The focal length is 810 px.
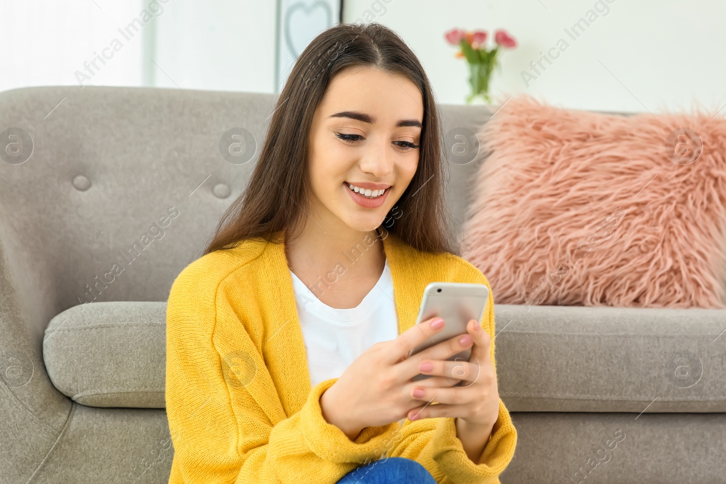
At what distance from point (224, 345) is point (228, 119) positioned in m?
1.00

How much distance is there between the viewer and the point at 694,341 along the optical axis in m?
1.35

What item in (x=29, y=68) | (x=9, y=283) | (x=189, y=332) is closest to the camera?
(x=189, y=332)

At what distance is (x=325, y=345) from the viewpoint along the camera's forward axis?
1.00m

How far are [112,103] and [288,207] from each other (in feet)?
2.89

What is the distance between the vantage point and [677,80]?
296cm

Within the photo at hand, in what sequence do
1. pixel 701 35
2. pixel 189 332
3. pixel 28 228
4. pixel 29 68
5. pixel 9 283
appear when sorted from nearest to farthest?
pixel 189 332 → pixel 9 283 → pixel 28 228 → pixel 701 35 → pixel 29 68

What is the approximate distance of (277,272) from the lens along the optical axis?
39.5 inches

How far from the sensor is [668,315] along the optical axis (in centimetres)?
142

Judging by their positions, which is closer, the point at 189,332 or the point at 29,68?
the point at 189,332

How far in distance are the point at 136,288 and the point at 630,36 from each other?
221 cm

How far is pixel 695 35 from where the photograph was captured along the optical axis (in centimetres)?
291

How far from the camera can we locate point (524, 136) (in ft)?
5.93

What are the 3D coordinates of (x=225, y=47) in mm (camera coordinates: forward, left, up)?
(4526, 771, 1089)

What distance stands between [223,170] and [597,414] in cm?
94

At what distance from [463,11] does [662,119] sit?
2.02m

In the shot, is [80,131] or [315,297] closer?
[315,297]

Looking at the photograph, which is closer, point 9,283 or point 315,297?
point 315,297

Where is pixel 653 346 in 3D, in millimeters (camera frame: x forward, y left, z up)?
(1342, -483, -174)

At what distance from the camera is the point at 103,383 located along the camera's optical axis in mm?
1211

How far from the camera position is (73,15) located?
4.49m

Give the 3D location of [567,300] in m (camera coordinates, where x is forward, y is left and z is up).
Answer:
(1.65, -0.42, -0.12)

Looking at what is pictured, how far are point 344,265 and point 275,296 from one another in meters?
0.13
